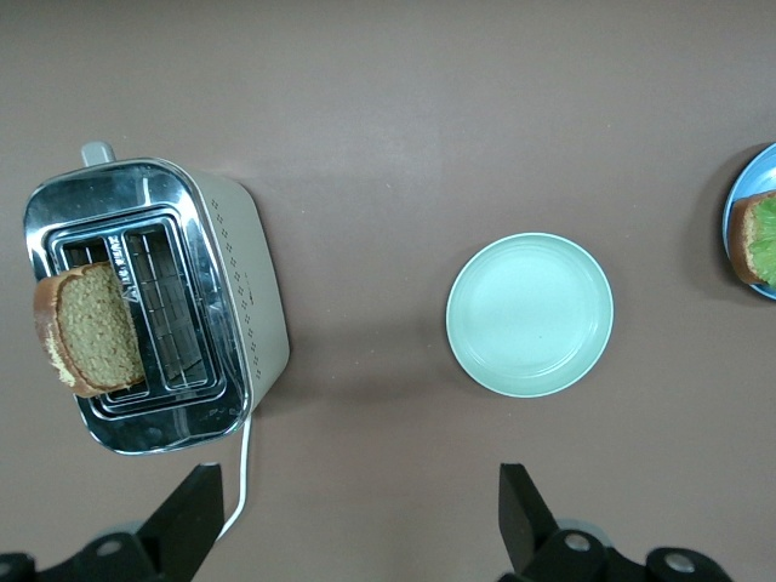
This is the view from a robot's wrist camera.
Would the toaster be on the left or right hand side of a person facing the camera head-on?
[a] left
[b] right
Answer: [b]
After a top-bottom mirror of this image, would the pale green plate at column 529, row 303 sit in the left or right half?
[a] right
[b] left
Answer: [a]
